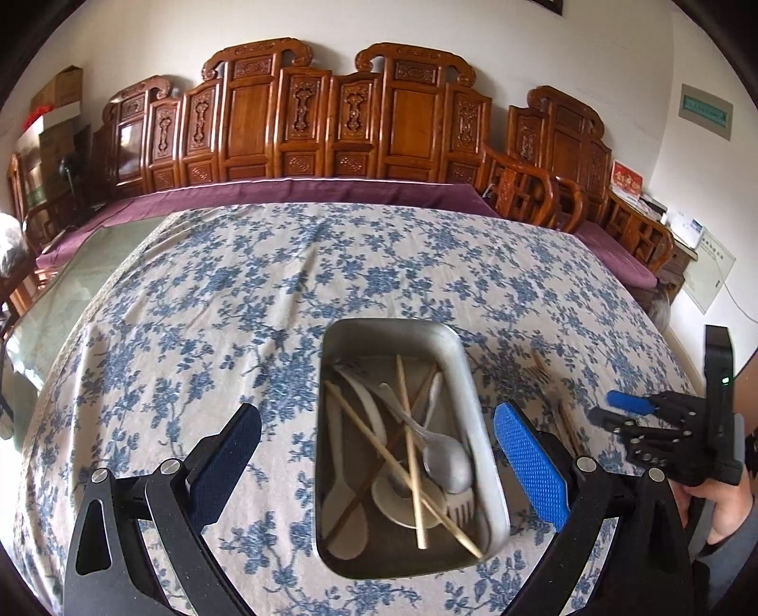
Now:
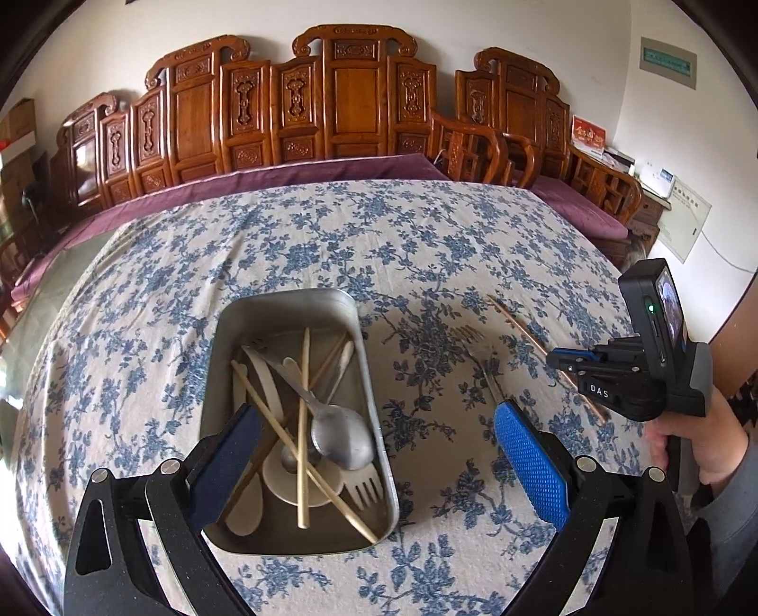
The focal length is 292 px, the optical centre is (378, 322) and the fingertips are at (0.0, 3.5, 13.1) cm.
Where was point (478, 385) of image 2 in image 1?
[546, 421]
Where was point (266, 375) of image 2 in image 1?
[369, 400]
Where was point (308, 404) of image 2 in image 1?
[414, 431]
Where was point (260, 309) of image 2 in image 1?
[361, 333]
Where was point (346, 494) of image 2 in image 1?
[450, 516]
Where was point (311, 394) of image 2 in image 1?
[414, 421]
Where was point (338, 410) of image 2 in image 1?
[442, 438]
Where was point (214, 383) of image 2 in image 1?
[319, 403]
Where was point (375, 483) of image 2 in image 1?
[471, 505]
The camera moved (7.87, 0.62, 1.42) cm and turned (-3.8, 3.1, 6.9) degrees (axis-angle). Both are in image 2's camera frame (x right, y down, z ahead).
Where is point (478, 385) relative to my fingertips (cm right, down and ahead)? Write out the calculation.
In image 1: (546, 421)
Lens distortion: too large to triangulate
Estimated depth ≈ 25.7 cm
Right of the camera ≈ 9.4 cm
Down from the camera ≈ 5.8 cm
Offset = (right, down, depth) - fingertips = (9.4, 5.8, 25.7) - (0.0, 3.5, 13.1) = (9.4, 2.3, 12.6) cm
Would the fingertips close on that exact spot? no
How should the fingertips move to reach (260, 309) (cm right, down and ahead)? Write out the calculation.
In image 1: (361, 333)
Lens distortion: too large to triangulate
Estimated depth ≈ 25.5 cm
Right of the camera ≈ -11.0 cm
Down from the camera ≈ -1.2 cm
Offset = (right, down, depth) - fingertips = (-11.0, -1.2, 25.5) - (0.0, 3.5, 13.1) = (-11.0, -4.7, 12.4) cm
Would the fingertips close on that exact spot? no
